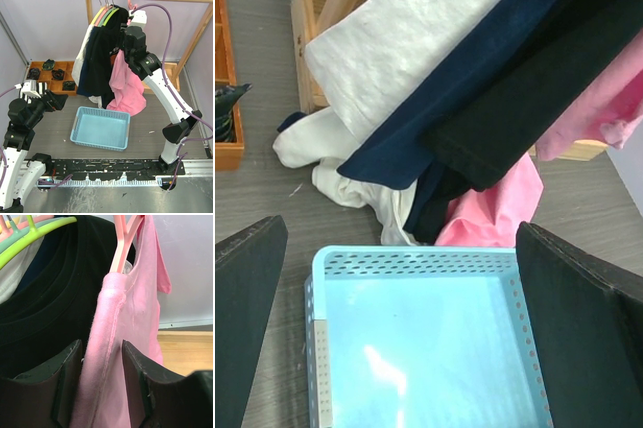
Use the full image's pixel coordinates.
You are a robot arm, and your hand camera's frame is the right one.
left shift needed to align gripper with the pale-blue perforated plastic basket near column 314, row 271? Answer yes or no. yes
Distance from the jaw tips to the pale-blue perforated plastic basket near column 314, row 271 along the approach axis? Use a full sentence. For the fingertips to be even with the pale-blue perforated plastic basket near column 314, row 271, the arm must advance 8.1 centimetres.
